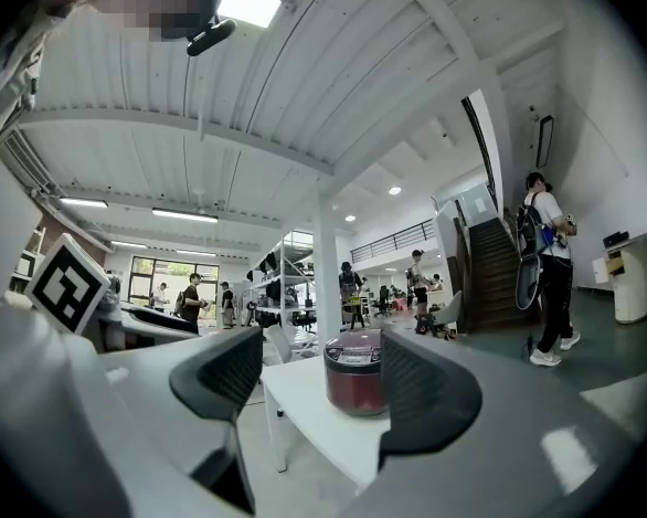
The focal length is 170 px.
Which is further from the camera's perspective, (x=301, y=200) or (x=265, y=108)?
(x=301, y=200)

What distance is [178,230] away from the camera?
3.40 m

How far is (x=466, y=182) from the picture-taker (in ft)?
14.36

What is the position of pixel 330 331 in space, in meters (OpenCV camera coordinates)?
(0.087, 0.868, 1.897)

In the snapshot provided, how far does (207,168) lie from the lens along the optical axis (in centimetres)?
182.5

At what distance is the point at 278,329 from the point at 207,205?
268.1 cm

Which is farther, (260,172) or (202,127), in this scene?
(260,172)

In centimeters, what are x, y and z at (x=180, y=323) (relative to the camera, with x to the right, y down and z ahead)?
(-20.9, 9.8, 19.2)

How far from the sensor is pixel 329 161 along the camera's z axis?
202.1 centimetres

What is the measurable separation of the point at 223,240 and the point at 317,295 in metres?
3.75

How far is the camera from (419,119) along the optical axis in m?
1.13

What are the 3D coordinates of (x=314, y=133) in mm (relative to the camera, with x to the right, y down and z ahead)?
(-100, -1399, 1559)

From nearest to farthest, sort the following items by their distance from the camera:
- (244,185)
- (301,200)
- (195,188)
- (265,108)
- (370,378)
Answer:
(370,378), (265,108), (195,188), (244,185), (301,200)

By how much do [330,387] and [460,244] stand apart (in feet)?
14.12

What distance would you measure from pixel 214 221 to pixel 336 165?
88.16 inches

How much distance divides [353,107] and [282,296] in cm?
219.8

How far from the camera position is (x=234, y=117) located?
122.8 cm

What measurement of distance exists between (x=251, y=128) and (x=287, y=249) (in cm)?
154.6

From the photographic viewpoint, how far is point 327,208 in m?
2.32

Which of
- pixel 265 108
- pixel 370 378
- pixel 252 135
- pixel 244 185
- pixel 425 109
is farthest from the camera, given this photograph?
pixel 244 185

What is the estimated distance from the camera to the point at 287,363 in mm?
889

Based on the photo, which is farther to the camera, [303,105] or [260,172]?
[260,172]

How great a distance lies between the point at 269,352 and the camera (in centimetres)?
286.1
